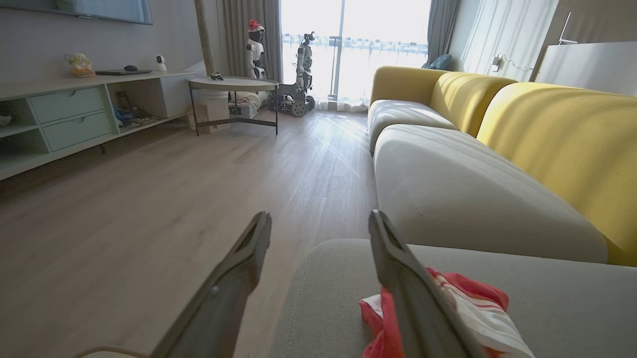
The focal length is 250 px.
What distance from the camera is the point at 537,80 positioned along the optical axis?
4.788 feet

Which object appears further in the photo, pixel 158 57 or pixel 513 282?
pixel 158 57

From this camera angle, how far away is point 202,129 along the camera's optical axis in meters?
2.272

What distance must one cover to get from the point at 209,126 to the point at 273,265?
1744 mm

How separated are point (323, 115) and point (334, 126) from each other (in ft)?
1.743

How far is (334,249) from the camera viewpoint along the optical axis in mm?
514

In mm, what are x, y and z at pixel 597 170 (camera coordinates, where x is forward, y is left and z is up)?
(708, -843, 25)

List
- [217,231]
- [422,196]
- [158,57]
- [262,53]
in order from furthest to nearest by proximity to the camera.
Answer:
[262,53] > [158,57] > [217,231] > [422,196]

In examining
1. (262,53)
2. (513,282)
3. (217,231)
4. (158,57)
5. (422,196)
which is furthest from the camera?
(262,53)

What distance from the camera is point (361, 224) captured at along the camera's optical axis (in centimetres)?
112.9

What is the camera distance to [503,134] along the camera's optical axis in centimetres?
120.1

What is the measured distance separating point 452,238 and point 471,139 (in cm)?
87.7

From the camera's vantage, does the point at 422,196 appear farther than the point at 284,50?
No

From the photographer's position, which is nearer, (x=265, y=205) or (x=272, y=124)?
(x=265, y=205)

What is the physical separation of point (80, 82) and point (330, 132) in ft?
6.275

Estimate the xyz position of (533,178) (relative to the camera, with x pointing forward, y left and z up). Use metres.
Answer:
(0.891, -0.797, 0.000)

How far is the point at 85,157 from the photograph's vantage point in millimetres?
1666

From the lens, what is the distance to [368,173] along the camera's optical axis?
167.4 centimetres

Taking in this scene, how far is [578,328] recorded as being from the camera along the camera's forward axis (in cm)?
32.9

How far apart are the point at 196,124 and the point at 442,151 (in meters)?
1.965

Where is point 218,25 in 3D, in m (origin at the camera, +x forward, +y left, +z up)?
(3.341, 1.366, 2.119)

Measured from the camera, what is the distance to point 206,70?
9.038 ft

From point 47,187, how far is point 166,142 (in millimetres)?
829
